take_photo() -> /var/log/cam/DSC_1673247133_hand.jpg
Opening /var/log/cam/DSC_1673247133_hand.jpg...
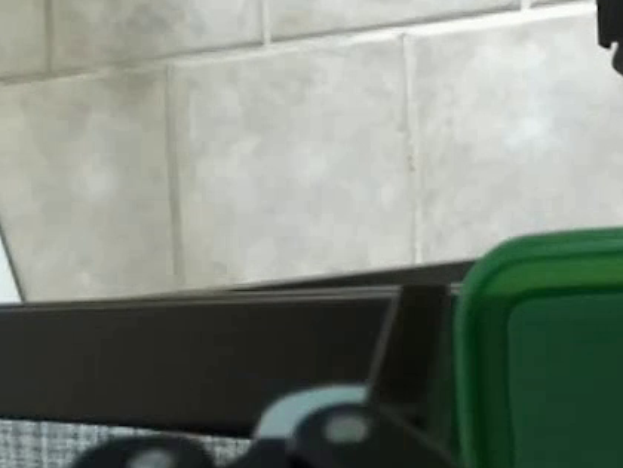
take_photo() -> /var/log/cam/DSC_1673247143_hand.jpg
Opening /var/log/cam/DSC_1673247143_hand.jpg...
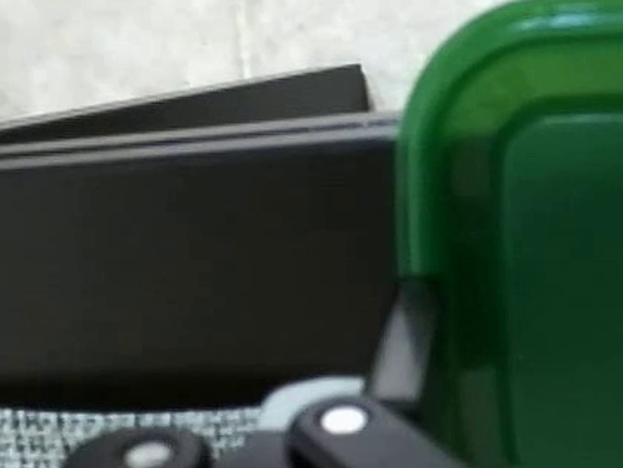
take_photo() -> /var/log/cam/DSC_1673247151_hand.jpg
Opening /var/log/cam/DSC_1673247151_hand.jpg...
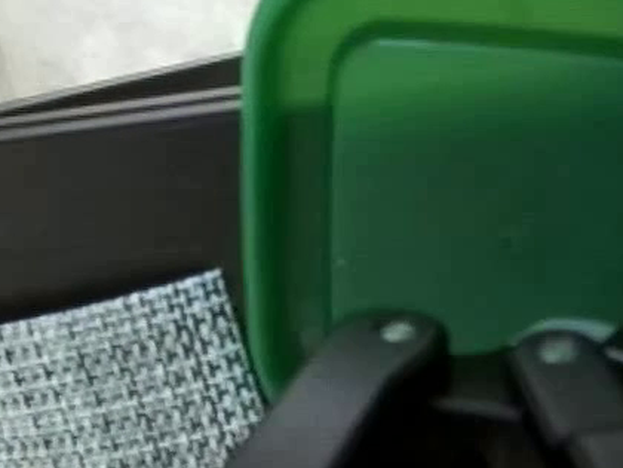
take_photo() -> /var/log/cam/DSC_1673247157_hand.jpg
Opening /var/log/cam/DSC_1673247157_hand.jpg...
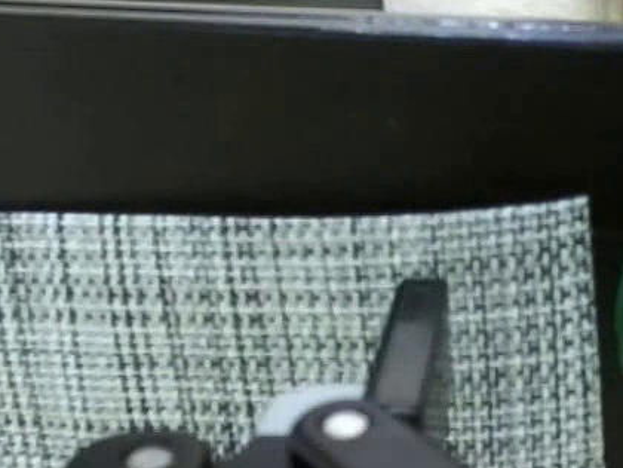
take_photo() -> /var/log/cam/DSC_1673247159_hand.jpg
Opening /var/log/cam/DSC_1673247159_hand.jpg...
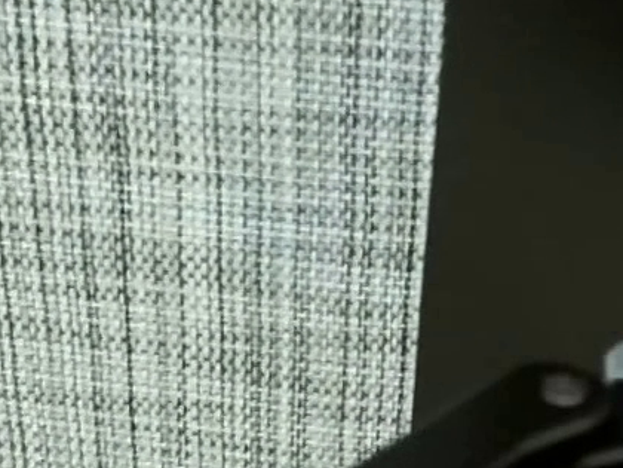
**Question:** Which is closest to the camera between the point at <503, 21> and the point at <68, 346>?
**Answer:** the point at <503, 21>

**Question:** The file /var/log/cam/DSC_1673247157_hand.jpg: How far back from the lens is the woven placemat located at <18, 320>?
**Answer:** approx. 20.9 centimetres

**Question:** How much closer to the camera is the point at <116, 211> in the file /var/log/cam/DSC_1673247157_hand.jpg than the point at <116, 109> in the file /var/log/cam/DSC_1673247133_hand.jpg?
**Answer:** 114.5 centimetres

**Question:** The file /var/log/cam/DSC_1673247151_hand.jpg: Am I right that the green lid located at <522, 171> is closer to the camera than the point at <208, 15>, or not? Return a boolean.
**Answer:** true

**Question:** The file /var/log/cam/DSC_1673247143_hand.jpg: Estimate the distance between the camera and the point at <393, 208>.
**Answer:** approx. 16.2 centimetres

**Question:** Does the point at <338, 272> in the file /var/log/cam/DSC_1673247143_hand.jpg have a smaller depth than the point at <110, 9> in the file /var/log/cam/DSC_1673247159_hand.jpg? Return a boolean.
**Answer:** true

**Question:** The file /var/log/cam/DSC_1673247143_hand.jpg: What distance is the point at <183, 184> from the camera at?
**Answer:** approx. 17.5 centimetres

